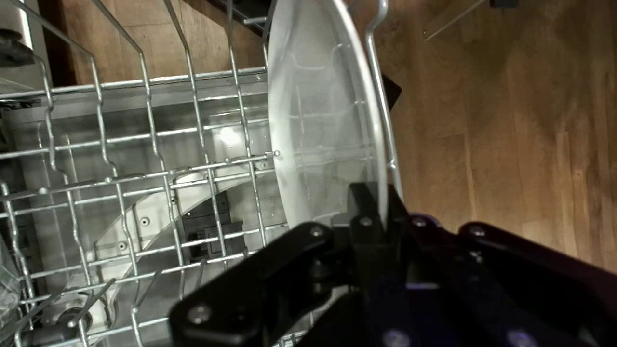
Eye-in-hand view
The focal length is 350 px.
Q1. Looking at this photo, what's the depth of the surface at (x=435, y=246)?
A) 6.8 cm
B) 10.7 cm
A1. B) 10.7 cm

Q2. What's the camera's distance to the surface at (x=392, y=285)?
A) 12.6 cm
B) 8.8 cm
A2. B) 8.8 cm

Q3. Can you tell how much farther the camera is from the surface at (x=94, y=296) than from the surface at (x=361, y=287)?
A) 50.4 cm
B) 24.1 cm
A3. B) 24.1 cm

Q4. Can you tell if the surface at (x=366, y=236) is more than 22 cm away from the camera?
A) Yes
B) No
A4. B) No

Q5. Which is the more faraway one, the surface at (x=262, y=104) or the surface at (x=184, y=313)?
A) the surface at (x=262, y=104)
B) the surface at (x=184, y=313)
A5. A) the surface at (x=262, y=104)

Q6. Estimate the true distance between the surface at (x=435, y=246) and the surface at (x=184, y=313).
A) 7.2 cm
B) 3.9 cm
A6. A) 7.2 cm

Q7. Tell me the distance between the surface at (x=94, y=296) and the surface at (x=392, y=285).
A) 33.7 cm
B) 92.8 cm
C) 55.9 cm
A7. A) 33.7 cm

